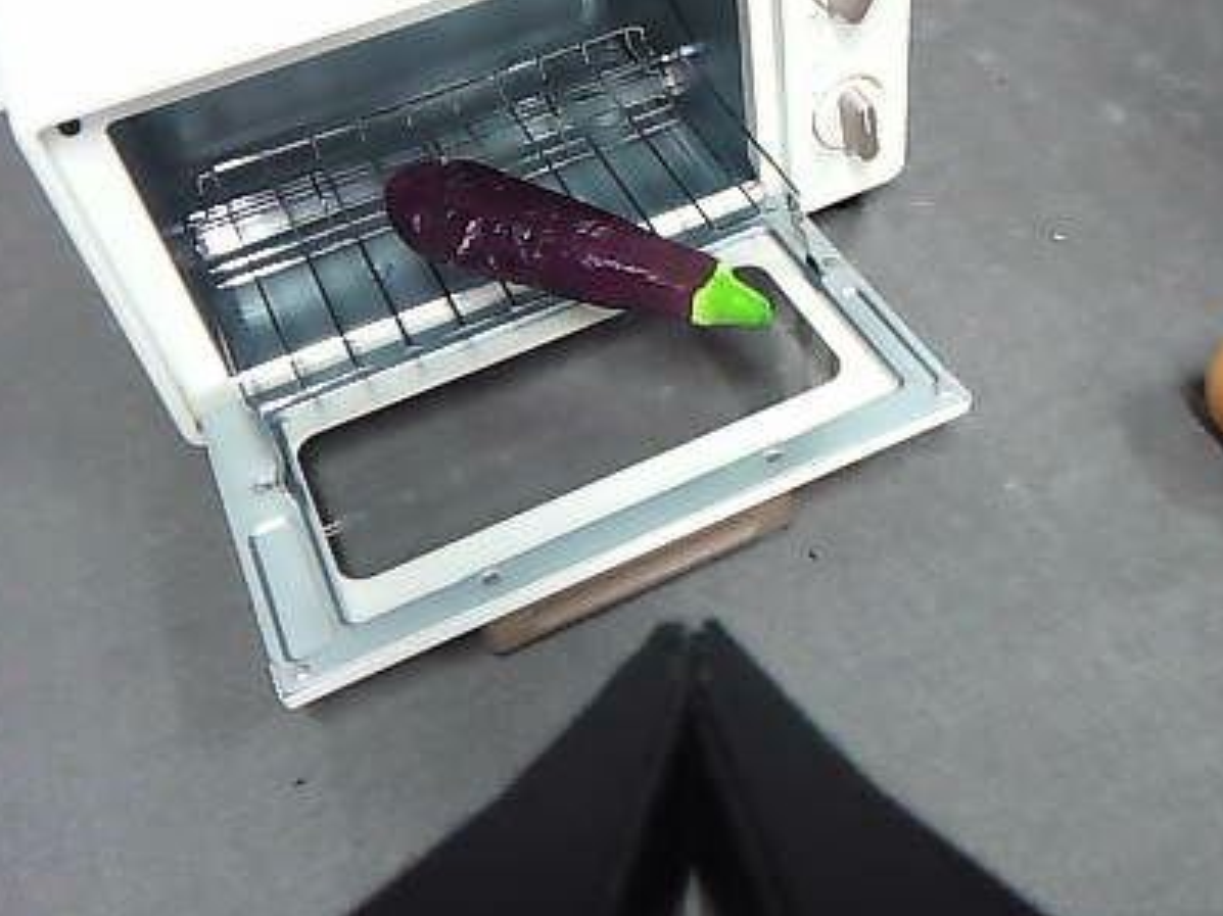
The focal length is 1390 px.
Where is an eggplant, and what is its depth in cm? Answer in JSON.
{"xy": [464, 215], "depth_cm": 57.4}
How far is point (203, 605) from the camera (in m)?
0.587
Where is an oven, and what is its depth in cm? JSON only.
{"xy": [274, 4], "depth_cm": 51.5}
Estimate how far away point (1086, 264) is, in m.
0.673
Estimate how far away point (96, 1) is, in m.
0.529
